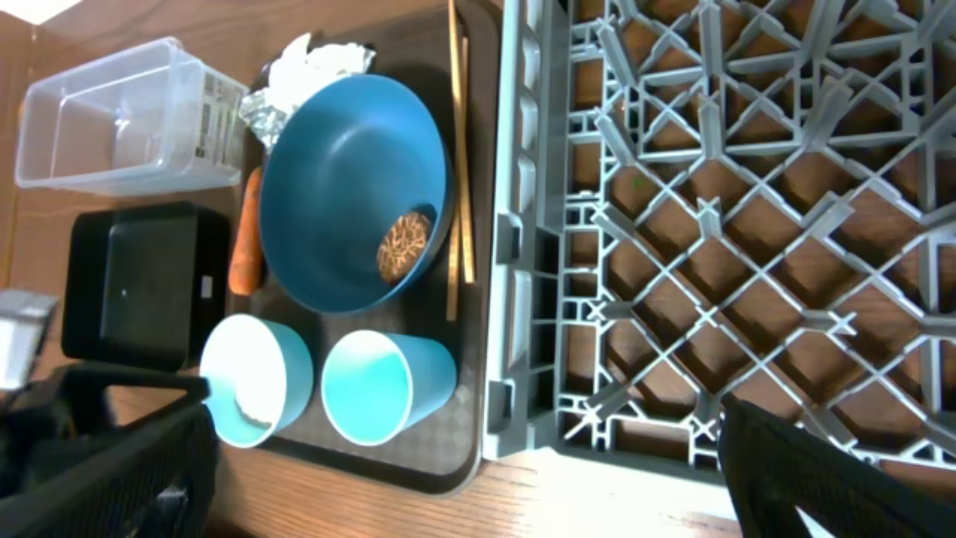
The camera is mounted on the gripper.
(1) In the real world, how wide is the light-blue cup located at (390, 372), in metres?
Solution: Best guess: 0.096 m.
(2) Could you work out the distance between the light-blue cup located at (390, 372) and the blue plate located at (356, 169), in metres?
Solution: It comes to 0.193 m.
